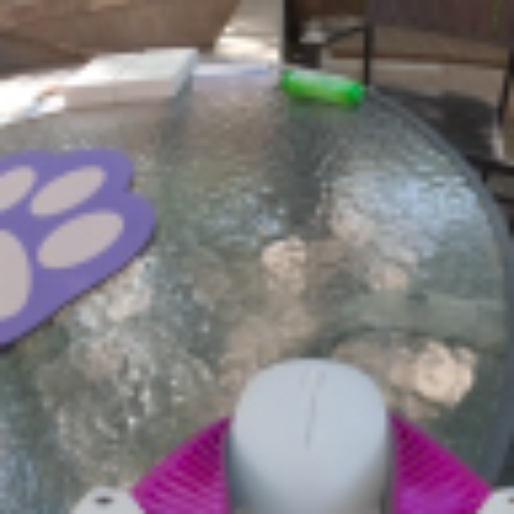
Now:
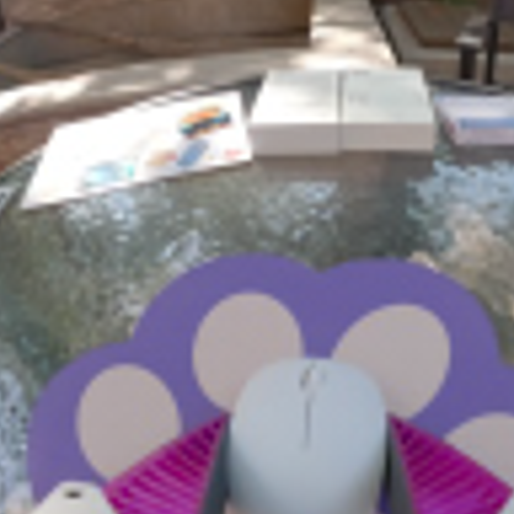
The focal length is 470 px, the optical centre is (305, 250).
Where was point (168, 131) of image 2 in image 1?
[27, 97]
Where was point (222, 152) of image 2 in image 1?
[49, 106]
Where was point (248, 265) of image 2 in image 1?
[29, 156]
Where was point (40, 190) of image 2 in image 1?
out of view
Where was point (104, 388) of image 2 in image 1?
out of view
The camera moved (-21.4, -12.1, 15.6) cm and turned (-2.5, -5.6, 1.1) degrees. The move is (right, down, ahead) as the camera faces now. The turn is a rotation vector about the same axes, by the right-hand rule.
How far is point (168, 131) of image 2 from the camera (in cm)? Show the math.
Match in image 1: (27, 97)
Lens distortion: too large to triangulate
Depth: about 43.0 cm
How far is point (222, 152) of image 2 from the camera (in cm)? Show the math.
Match in image 1: (49, 106)
Lens distortion: too large to triangulate
Depth: about 39.2 cm
